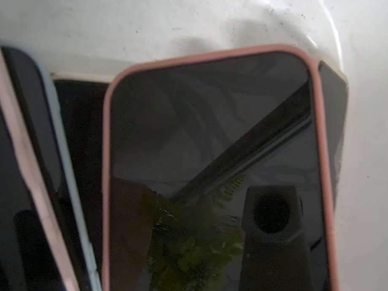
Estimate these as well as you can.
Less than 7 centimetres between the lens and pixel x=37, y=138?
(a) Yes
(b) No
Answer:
(b)
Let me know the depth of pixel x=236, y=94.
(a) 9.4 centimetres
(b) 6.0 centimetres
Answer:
(a)
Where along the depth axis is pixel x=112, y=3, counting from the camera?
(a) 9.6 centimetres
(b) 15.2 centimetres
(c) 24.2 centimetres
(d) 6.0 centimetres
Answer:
(b)
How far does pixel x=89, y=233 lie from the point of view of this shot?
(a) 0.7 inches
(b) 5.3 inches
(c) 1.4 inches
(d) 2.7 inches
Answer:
(b)
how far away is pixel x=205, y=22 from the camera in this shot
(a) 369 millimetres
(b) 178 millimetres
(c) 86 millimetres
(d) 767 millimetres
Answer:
(b)
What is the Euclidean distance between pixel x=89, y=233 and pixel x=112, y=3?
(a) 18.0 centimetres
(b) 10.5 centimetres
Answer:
(b)
